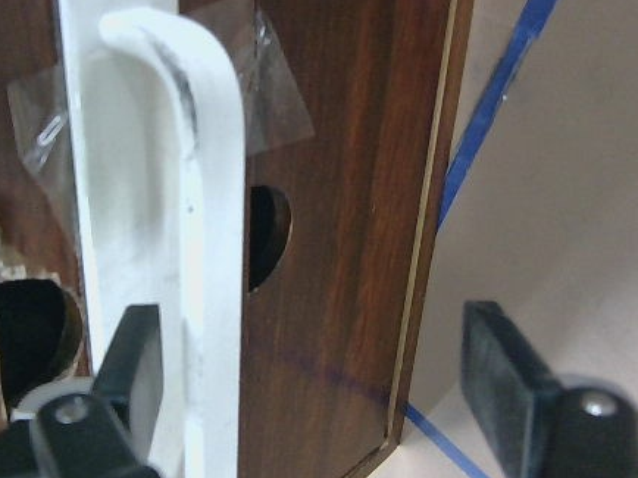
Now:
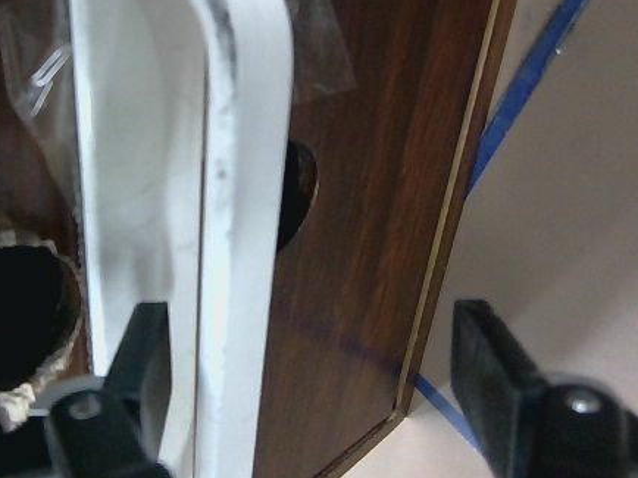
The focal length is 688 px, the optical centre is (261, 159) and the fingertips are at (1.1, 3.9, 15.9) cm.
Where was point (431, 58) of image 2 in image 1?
[388, 107]
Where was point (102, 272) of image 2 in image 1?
[99, 301]
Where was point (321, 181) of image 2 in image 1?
[295, 220]
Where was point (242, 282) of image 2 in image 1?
[215, 301]
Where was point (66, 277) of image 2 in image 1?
[69, 305]
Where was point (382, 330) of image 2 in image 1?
[367, 359]
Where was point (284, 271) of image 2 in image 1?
[265, 303]
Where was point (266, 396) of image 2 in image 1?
[257, 419]
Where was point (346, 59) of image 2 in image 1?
[304, 111]
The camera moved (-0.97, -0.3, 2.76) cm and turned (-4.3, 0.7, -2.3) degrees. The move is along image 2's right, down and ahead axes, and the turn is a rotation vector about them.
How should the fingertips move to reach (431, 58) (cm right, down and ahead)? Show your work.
In image 1: (388, 107)
Lens distortion: small
With the camera's turn undone = (388, 107) rotated by (4.3, -0.7, 2.3) degrees = (383, 60)
Shift in x = 383 - 431 = -48 px
Pixels from centre = 383 - 261 = 122 px
Depth = (focal length · move right - pixels from centre · move ahead) / shift = (688 · (-0.97) - 122 · 2.76) / (-48) = (-667.36 - 336.72) / (-48) = -1004.08 / (-48) = 20.9 cm
Right of the camera = (x - centre x) · depth / focal length = (431 - 261) · 20.9 / 688 = 5.2 cm
Down from the camera = (y - centre y) · depth / focal length = (58 - 159) · 20.9 / 688 = -3.1 cm
Offset = (right, down, depth) - fingertips = (5.2, -3.1, 20.9) - (1.1, 3.9, 15.9) = (4.1, -7.0, 5.0) cm
Between the fingers? no
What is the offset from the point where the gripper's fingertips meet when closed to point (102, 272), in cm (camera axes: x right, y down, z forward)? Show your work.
In image 1: (99, 301)
Lens distortion: small
With the camera's turn undone = (99, 301) rotated by (4.3, -0.7, 2.3) degrees = (88, 242)
Shift in y = 242 - 272 = -30 px
Pixels from centre = 242 - 159 = 83 px
Depth = (focal length · move down - pixels from centre · move ahead) / shift = (688 · (-0.3) - 83 · 2.76) / (-30) = (-206.4 - 229.08) / (-30) = -435.48 / (-30) = 14.5 cm
Right of the camera = (x - centre x) · depth / focal length = (102 - 261) · 14.5 / 688 = -3.4 cm
Down from the camera = (y - centre y) · depth / focal length = (272 - 159) · 14.5 / 688 = 2.4 cm
Offset = (right, down, depth) - fingertips = (-3.4, 2.4, 14.5) - (1.1, 3.9, 15.9) = (-4.5, -1.5, -1.4) cm
Between the fingers? no
